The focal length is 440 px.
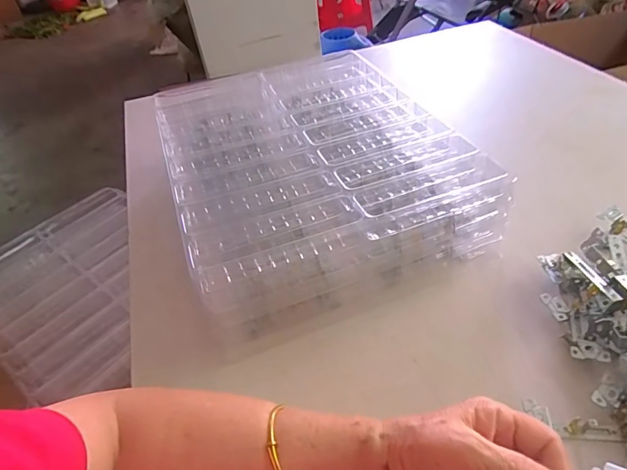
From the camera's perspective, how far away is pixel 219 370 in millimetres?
447

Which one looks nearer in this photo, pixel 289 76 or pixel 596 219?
pixel 596 219

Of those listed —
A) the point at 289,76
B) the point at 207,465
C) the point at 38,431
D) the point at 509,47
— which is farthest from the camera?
the point at 509,47

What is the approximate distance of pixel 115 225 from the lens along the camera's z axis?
0.882 meters

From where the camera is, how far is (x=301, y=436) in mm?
324

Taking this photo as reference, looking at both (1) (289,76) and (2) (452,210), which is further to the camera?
(1) (289,76)

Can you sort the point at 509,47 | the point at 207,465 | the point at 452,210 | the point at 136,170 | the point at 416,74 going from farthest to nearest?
the point at 416,74, the point at 509,47, the point at 136,170, the point at 452,210, the point at 207,465

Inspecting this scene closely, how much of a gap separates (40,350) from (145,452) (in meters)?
0.491

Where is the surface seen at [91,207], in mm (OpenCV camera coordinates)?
(-474, -60, 954)

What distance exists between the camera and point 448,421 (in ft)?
0.986

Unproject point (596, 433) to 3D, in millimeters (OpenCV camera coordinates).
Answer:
(239, 167, 356)

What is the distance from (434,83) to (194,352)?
0.867 m

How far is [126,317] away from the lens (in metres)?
0.712

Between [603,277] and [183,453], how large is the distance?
0.422 meters

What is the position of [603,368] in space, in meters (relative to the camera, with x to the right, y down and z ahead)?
(0.262, 0.120, 0.381)

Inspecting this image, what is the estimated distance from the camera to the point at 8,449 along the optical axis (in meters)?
0.266

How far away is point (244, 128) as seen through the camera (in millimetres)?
640

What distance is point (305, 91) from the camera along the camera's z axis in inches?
27.56

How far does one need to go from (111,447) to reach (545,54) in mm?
989

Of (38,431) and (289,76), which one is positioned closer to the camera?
(38,431)

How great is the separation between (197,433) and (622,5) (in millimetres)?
2745

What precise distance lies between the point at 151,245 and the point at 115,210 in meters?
0.372

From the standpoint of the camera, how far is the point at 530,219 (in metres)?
0.556
